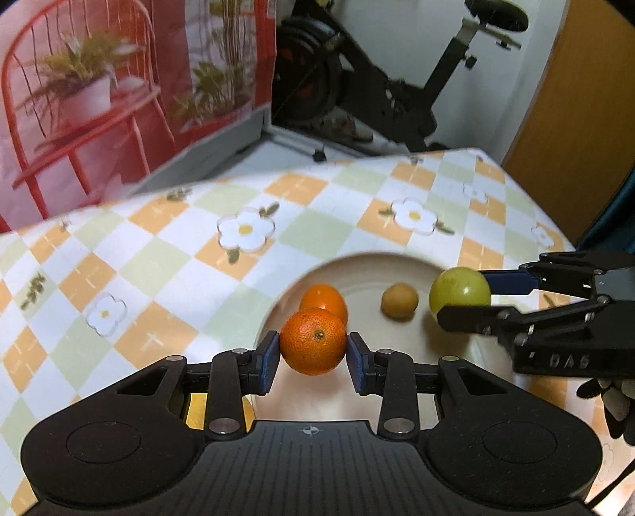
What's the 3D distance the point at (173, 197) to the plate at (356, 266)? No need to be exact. approximately 22 centimeters
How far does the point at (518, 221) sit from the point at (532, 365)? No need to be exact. approximately 31 centimeters
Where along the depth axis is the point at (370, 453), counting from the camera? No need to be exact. approximately 5 centimeters
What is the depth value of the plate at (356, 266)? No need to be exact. approximately 24 centimeters
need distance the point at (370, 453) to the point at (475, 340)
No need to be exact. approximately 21 centimeters
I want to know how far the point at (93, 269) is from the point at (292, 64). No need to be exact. approximately 110 centimeters
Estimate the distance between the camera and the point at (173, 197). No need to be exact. approximately 31 centimeters
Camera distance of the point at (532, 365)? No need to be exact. approximately 10 centimeters
